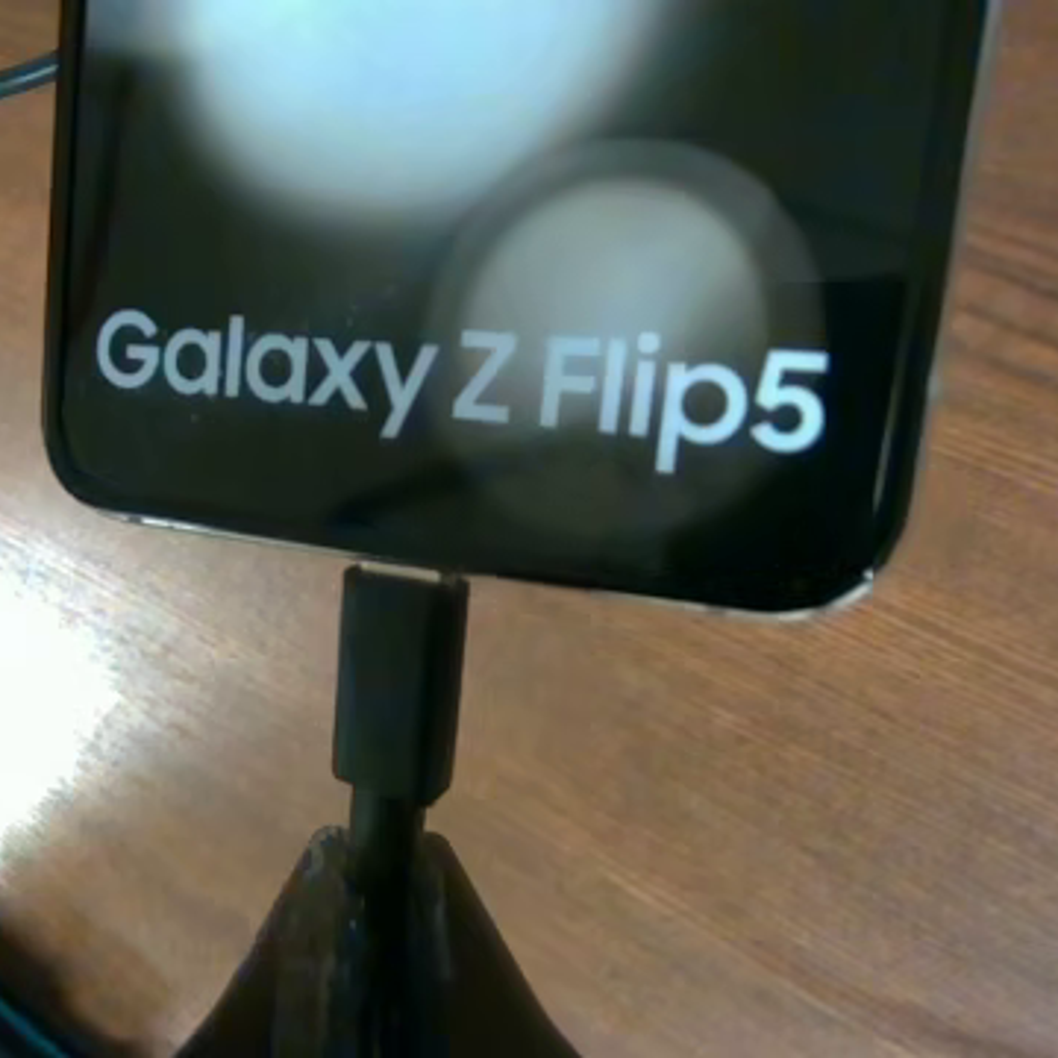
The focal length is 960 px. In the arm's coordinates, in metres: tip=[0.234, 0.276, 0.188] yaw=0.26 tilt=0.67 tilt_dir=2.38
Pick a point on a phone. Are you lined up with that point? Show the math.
Phone: at (504, 251)
Spot straight below the gripper: (655, 728)
Offset right in the picture ≈ 0.020 m, after correcting for the viewing angle (in raw pixels, the point is left of the landing spot)
Offset up in the picture ≈ 0.051 m
Picture right, in the arm's axes = (cos(yaw), sin(yaw)) = (cos(0.26), sin(0.26)) = (0.966, 0.257)
Picture up, in the arm's axes = (-sin(yaw), cos(yaw)) = (-0.257, 0.966)
Move = offset right × picture right + offset up × picture up = 0.020 × (0.966, 0.257) + 0.051 × (-0.257, 0.966) = (0.006, 0.054) m
Goal = tip + move = (0.234, 0.276) + (0.006, 0.054) = (0.240, 0.330) m
Length of the move = √(0.006² + 0.054²) = 0.054 m
Lined up (within 0.02 m)? 0.054 ≥ 0.02, so no
